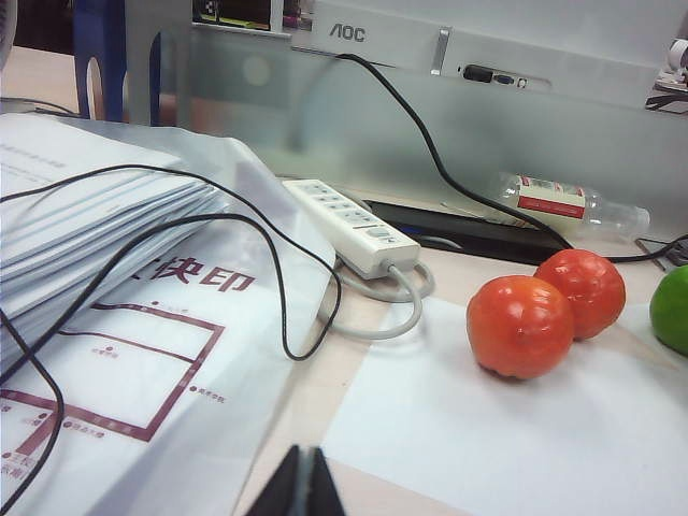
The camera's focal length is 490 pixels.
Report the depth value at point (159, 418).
Approximately 26.2 cm.
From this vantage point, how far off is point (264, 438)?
I'd say 29.2 cm.
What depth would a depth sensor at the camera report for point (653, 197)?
It's 65.3 cm away.
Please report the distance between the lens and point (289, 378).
Approximately 33.8 cm.
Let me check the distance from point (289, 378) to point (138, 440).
Best guess: 11.1 cm.
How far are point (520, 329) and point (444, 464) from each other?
Somewhere around 10.4 cm.
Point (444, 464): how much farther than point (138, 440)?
Estimated 4.5 cm.
